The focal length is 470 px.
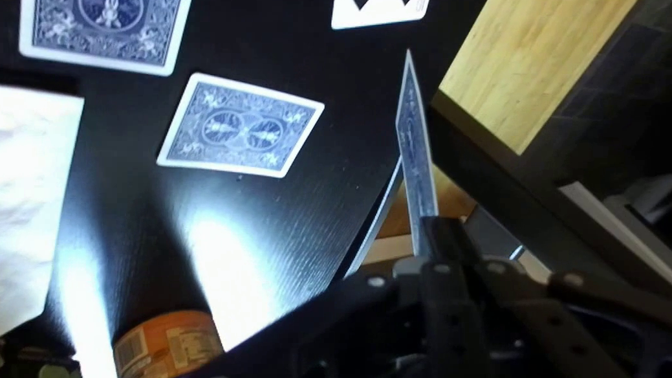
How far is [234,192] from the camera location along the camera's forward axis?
33.5cm

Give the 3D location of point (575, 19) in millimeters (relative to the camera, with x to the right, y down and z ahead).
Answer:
(946, -669, 1830)

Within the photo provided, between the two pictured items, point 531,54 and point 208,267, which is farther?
point 531,54

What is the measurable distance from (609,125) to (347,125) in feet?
10.062

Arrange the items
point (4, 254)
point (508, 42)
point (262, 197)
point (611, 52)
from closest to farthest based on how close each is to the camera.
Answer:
point (4, 254)
point (262, 197)
point (508, 42)
point (611, 52)

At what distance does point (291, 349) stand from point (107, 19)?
189 millimetres

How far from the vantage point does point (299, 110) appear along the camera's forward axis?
308mm

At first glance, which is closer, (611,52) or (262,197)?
(262,197)

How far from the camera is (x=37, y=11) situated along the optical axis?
0.667ft

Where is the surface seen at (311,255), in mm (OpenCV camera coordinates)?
(-22, 62, 443)

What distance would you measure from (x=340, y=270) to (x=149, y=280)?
194 millimetres

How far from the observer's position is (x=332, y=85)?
0.998ft

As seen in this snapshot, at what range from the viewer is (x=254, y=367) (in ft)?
0.295

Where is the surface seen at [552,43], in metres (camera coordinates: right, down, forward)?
(0.866, -0.585, 1.859)

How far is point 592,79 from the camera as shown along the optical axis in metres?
2.363

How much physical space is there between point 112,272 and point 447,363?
1.019 ft

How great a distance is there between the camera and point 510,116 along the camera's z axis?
208.7 centimetres

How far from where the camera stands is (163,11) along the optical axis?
0.740ft

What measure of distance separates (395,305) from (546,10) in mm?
1893

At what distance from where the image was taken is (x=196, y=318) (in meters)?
0.416

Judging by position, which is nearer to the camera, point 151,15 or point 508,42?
point 151,15

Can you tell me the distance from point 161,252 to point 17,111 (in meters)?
0.145

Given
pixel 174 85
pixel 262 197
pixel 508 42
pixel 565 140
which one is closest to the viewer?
pixel 174 85
